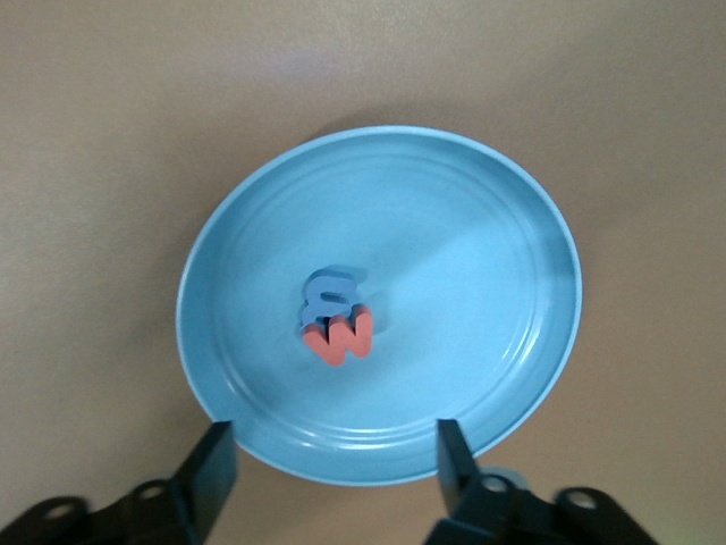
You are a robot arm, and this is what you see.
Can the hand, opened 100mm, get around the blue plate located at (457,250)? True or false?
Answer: False
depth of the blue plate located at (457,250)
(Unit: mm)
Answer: 223mm
